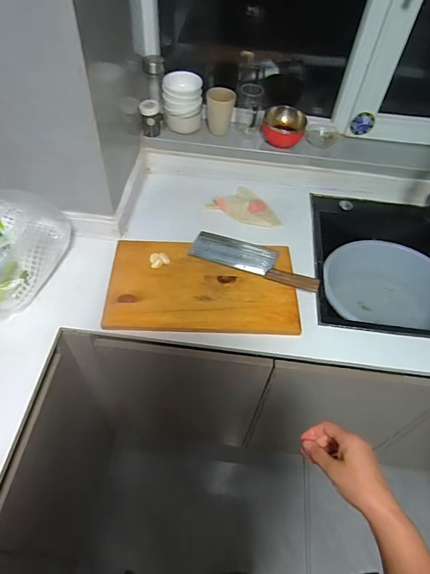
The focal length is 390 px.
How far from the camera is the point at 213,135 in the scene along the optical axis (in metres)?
1.12

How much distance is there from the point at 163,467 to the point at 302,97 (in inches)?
53.16

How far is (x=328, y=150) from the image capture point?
1.10 meters

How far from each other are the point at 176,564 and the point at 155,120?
1408mm

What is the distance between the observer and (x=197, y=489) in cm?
141.9

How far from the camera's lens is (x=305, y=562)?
1.22 meters

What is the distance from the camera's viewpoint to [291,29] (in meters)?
1.53

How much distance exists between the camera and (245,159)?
1.15 metres

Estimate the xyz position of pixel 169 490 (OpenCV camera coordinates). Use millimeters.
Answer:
(-165, 733, 1413)

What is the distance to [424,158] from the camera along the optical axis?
1.05 metres

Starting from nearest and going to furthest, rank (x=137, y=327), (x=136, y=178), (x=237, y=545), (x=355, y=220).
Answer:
(x=137, y=327) → (x=136, y=178) → (x=355, y=220) → (x=237, y=545)

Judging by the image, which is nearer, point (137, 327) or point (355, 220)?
point (137, 327)

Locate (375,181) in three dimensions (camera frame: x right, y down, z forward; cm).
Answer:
(46.4, -30.5, 112.8)

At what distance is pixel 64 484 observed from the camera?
1303mm

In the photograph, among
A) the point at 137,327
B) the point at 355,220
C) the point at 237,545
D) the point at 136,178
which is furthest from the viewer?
the point at 237,545

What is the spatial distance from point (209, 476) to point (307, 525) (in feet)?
1.21

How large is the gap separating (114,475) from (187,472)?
0.865 feet

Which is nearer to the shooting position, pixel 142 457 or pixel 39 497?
pixel 39 497

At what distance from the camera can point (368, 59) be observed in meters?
0.95

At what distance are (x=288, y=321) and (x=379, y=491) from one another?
1.354 ft

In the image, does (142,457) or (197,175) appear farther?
(142,457)

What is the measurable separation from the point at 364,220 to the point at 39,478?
131.0 cm

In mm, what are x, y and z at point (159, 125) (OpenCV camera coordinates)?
(-152, -443, 1072)
